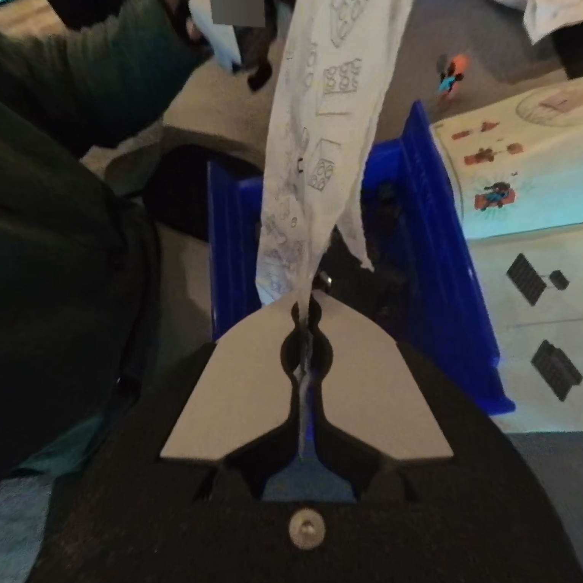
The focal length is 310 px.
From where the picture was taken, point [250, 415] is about 7.1 centimeters away.
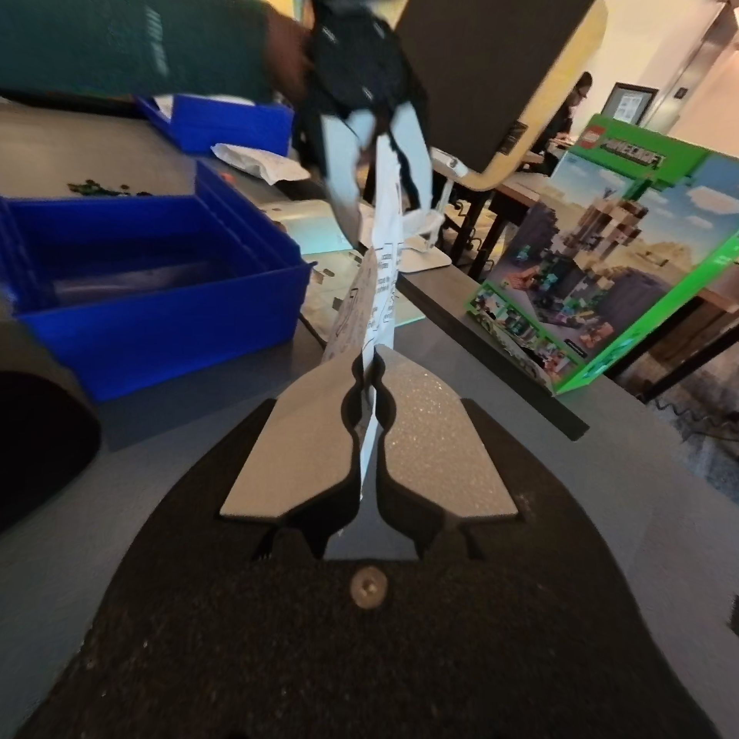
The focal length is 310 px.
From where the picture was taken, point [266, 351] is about 34.6 centimeters away.
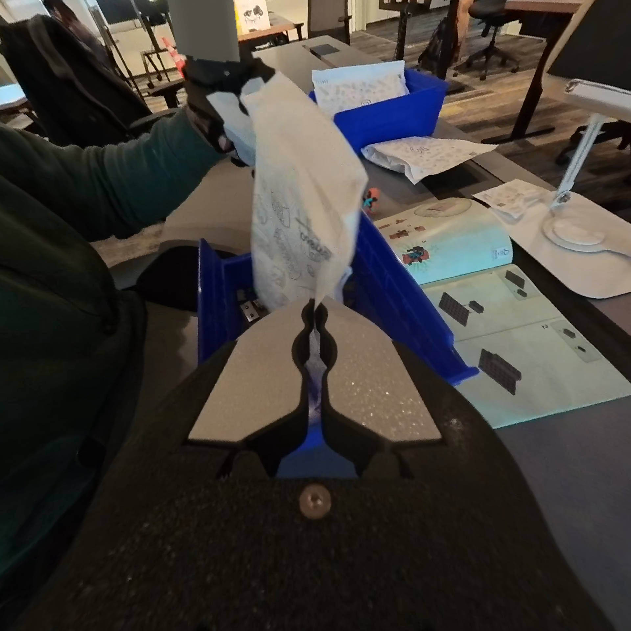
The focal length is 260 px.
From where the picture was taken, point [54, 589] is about 4.3 centimeters away.
